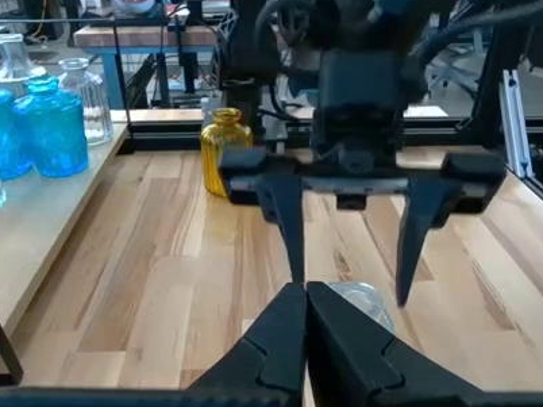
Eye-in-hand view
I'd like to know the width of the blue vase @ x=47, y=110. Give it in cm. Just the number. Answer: 6.1
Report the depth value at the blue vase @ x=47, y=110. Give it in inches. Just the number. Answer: 17.4
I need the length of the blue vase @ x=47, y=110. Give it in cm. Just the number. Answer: 10.4
